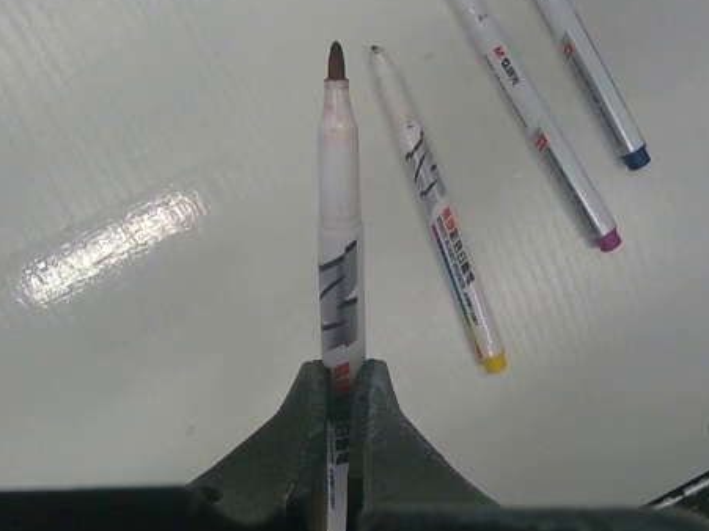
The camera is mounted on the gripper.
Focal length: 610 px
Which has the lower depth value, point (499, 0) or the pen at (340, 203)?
the pen at (340, 203)
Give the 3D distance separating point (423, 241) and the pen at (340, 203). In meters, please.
around 0.113 m
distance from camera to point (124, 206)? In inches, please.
around 8.6 in
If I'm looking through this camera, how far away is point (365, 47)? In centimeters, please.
around 21.8 cm
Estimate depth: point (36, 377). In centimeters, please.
around 22.6 cm
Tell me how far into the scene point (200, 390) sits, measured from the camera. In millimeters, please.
around 232 mm
